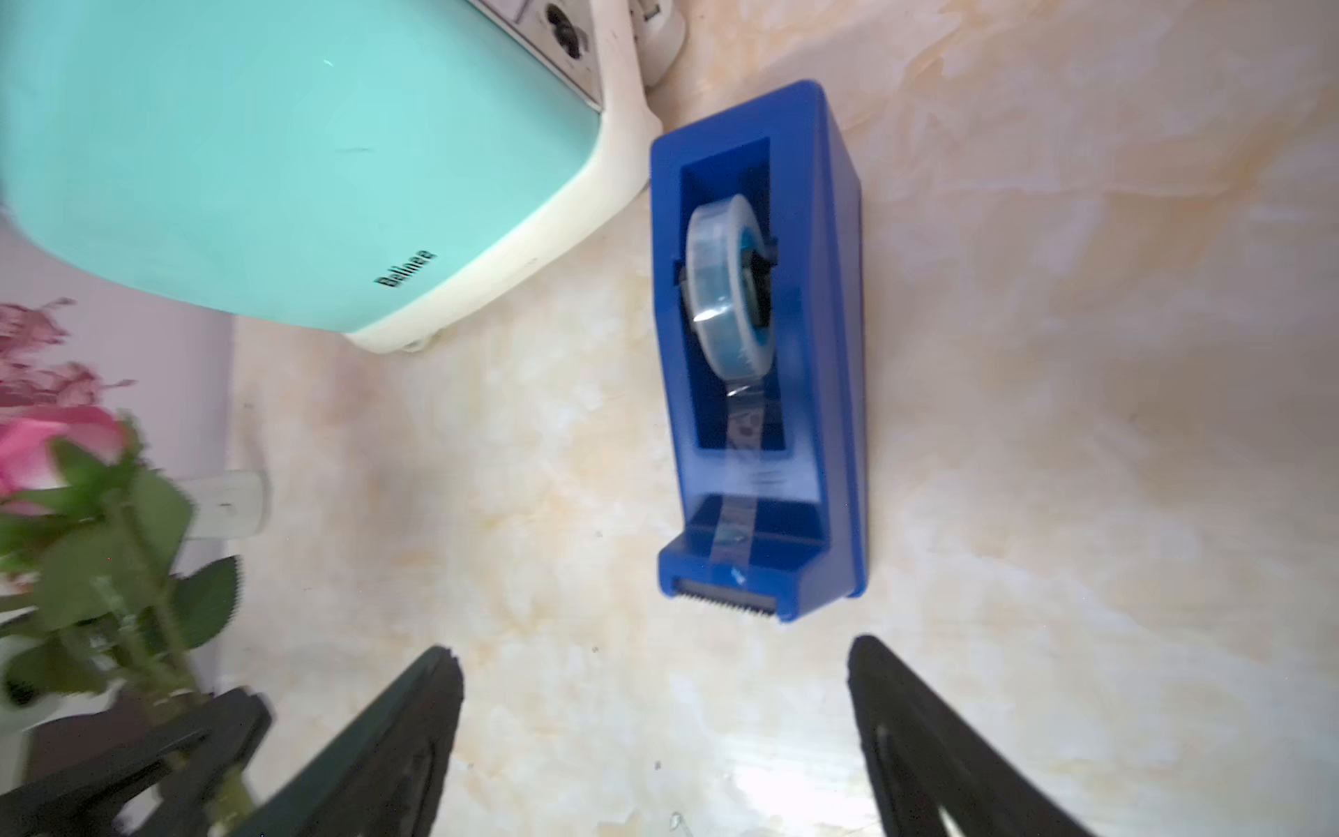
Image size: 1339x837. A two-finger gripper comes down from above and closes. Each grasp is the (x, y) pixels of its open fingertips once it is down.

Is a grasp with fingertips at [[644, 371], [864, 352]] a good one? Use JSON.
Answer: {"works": true}

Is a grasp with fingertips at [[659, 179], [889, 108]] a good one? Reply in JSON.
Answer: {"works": false, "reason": "off_balance"}

